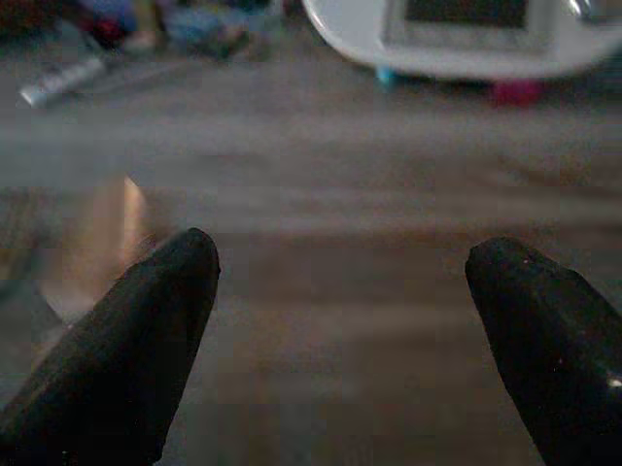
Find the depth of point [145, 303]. 2.6 inches.
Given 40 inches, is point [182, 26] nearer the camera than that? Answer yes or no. Yes.
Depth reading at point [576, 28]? 10.9 inches.
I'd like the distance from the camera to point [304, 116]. 11.3 inches.
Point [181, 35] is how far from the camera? 16.1 inches.
